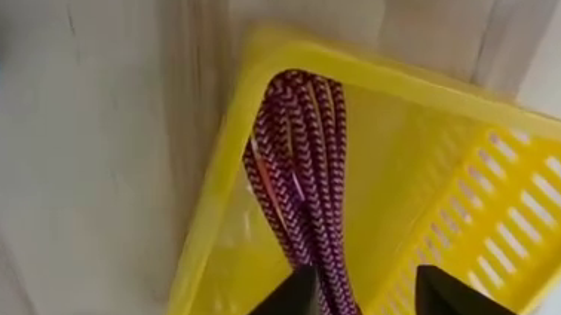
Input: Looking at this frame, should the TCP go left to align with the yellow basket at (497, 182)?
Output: No
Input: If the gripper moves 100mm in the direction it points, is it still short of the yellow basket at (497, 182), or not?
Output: No
